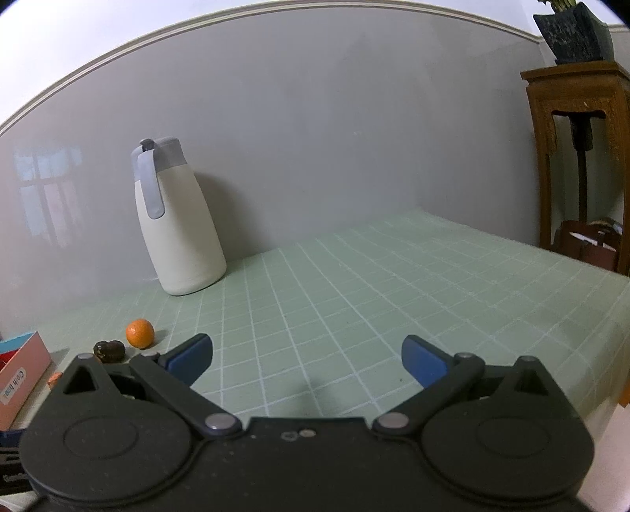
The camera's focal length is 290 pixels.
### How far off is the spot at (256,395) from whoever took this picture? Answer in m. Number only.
0.214

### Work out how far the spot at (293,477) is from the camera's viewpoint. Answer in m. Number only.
0.042

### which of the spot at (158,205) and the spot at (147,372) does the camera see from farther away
spot at (158,205)

